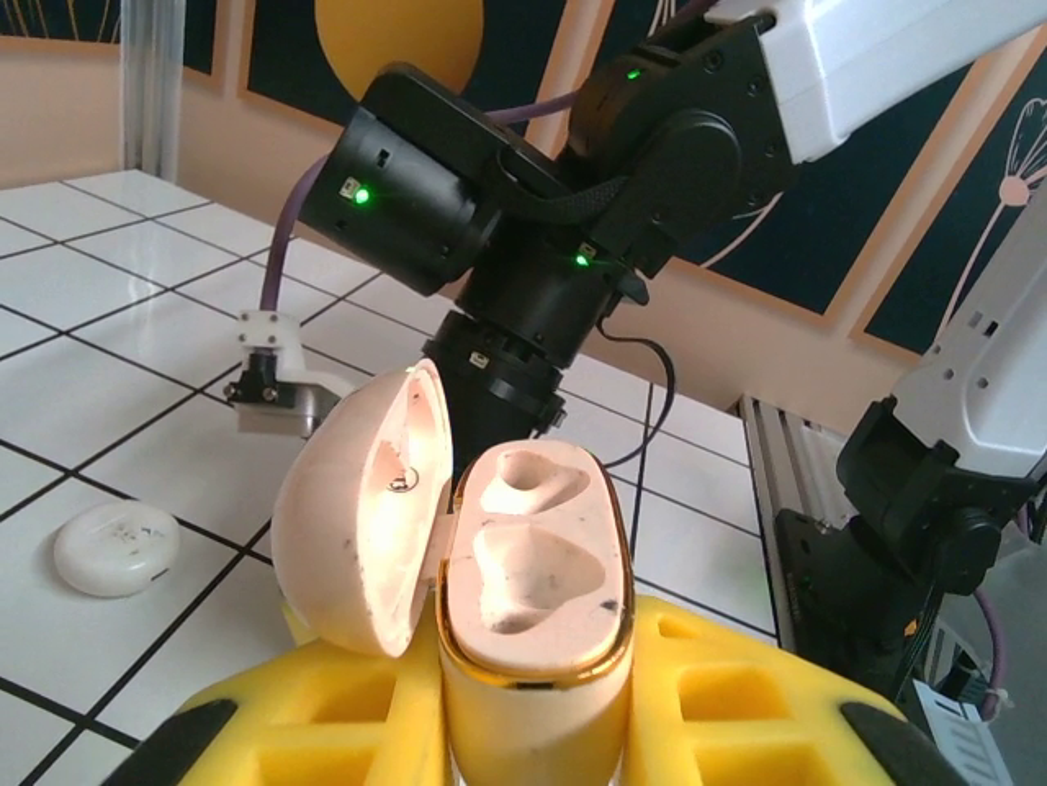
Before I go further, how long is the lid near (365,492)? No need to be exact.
0.03 metres

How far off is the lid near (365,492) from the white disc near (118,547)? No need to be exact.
0.27 metres

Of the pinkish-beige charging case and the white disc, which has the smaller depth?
the pinkish-beige charging case

